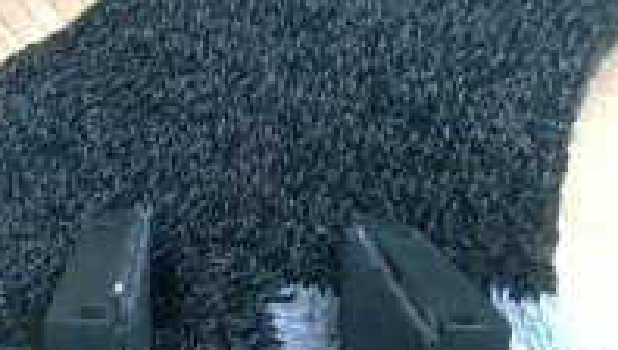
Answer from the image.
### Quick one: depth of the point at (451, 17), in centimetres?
Approximately 16.3 cm.

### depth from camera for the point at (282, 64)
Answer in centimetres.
Approximately 14.4 cm.

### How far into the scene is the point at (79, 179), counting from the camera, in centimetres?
Approximately 11.6 cm.

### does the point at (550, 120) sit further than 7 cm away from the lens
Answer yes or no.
Yes.

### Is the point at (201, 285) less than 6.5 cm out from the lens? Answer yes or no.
No.

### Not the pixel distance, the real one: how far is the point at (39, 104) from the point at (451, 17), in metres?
Approximately 0.092 m.

